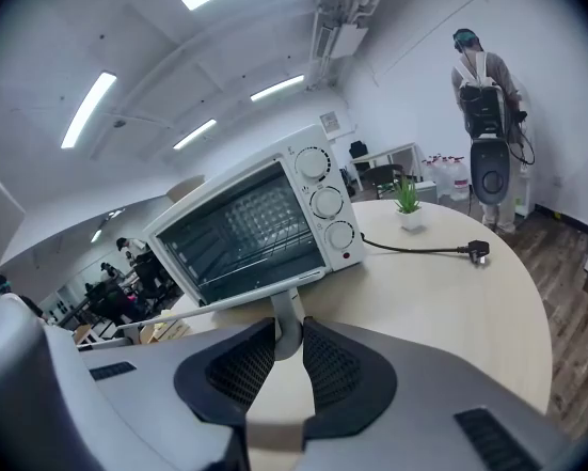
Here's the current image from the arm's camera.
1. Guess how far the spot at (243, 341) is from the lens. Tell me briefly.
Its depth is about 0.07 metres.
2. Could you figure out which of the spot at (252, 91) and the spot at (282, 116) is farther away? Tell me briefly.
The spot at (282, 116), I'd say.
3. distance from camera to the spot at (200, 107)? Tell me briefly.
The depth is 2.74 metres.
